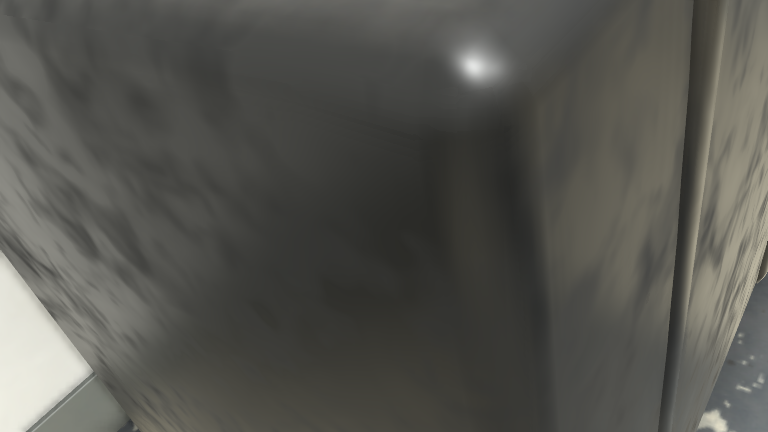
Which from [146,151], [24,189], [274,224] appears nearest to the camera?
[274,224]

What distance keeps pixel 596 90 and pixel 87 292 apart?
341mm

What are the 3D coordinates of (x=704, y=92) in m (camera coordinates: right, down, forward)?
(0.112, -0.043, 0.228)

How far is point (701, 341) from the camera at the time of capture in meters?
0.398

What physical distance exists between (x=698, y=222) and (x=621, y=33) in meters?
0.141

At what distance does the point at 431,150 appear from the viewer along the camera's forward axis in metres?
0.135

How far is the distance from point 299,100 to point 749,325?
63.7cm

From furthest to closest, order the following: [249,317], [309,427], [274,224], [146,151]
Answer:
[309,427]
[249,317]
[146,151]
[274,224]

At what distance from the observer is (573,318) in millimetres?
188

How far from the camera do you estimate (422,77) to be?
0.130 meters

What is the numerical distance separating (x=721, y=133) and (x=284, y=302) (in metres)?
0.203

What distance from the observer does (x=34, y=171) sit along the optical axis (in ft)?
1.023

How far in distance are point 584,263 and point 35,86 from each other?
0.211m

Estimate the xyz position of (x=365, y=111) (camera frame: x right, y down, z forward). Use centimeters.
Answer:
(-0.4, -2.3, 14.2)

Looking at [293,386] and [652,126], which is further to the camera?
[293,386]

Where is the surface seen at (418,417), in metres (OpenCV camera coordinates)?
(0.012, 0.069, 0.222)

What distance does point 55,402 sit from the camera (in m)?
0.641

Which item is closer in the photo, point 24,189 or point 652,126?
point 652,126

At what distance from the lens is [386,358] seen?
210 millimetres

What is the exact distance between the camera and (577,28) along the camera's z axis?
5.68 inches

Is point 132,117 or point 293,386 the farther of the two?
point 293,386

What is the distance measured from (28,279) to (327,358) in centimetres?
34.9

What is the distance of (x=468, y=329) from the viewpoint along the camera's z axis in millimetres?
169
